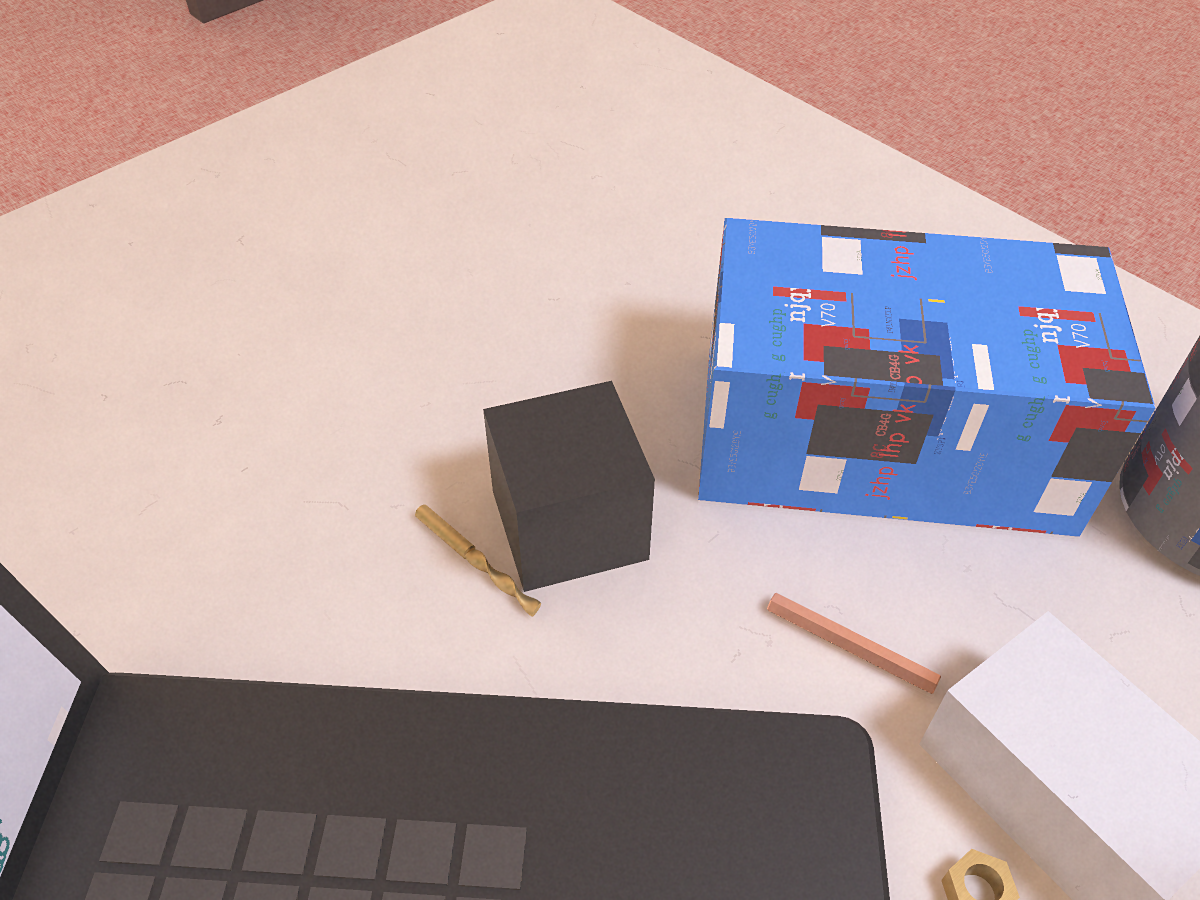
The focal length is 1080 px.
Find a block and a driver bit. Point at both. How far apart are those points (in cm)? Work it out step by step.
Block: pixel (570, 484), depth ~ 32.5 cm
Driver bit: pixel (854, 643), depth ~ 33.3 cm
Gap in the image plane ~ 10.1 cm
Depth gap = 33.3 - 32.5 = 0.8 cm
Straight-line distance = sqrt(gap in the image plane**2 + depth gap**2) = sqrt(10.1**2 + 0.8**2) = 10.1 cm
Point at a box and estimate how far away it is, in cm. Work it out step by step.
Pixel: (919, 376)
Opposite edges: (709, 362), (1151, 396)
Size in pixels = sqrt((1151 - 709)**2 + (396 - 362)**2) = 443 px
True size ~ 13.0 cm
Depth = focal length * true size / size in pixels = 1080 * 13.0 / 443 = 31.7 cm
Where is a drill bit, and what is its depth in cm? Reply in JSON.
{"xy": [474, 557], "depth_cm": 35.5}
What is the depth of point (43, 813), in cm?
29.0
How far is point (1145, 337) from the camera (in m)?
0.43
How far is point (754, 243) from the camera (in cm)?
36.3
